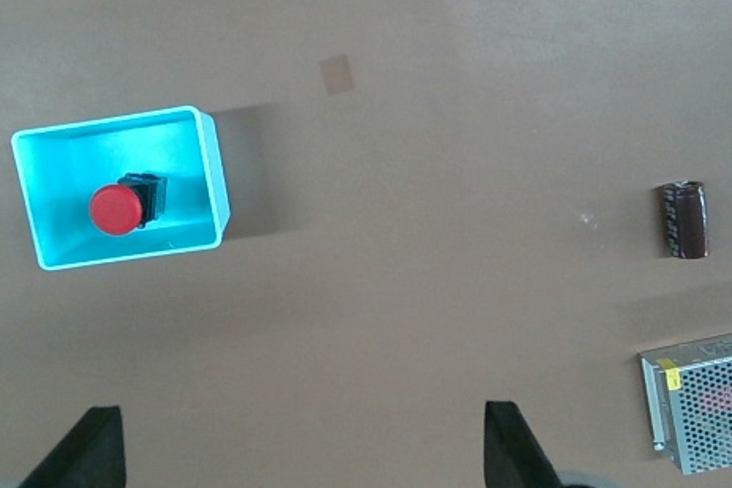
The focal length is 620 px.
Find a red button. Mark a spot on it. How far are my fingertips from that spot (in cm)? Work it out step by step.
Where the fingertips would meet: pixel (308, 418), depth ~ 16.4 cm
Red button: pixel (114, 210), depth ~ 45.2 cm
Forward = object depth - fingertip depth = 45.2 - 16.4 = 28.8 cm
Right of the fingertips ~ -16.1 cm
Down from the fingertips ~ -4.5 cm
Total distance = sqrt(forward**2 + right**2 + down**2) = sqrt(28.8**2 + (-16.1)**2 + (-4.5)**2) = 33.3 cm
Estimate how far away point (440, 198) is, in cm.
52.7
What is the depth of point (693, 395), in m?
0.510
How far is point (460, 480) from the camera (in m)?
0.566
